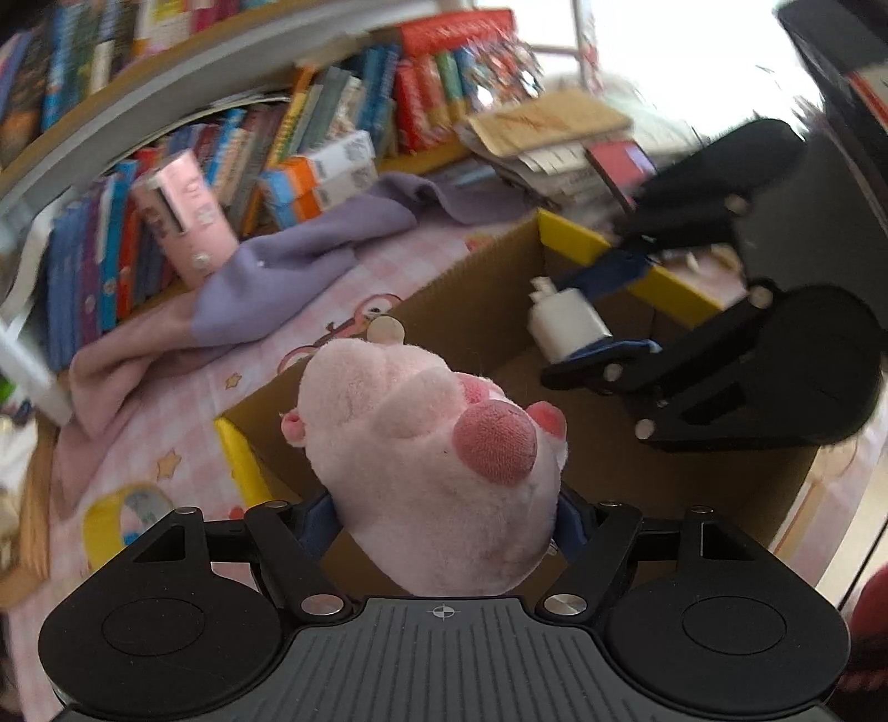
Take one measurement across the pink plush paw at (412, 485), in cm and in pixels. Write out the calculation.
Real size: about 6.1 cm
Edges: (373, 564), (469, 374)
Size in the image = sqrt((469 - 373)^2 + (564 - 374)^2) = 213 px
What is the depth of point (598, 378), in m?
0.150
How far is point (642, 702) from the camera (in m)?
0.037
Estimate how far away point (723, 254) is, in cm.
35.5
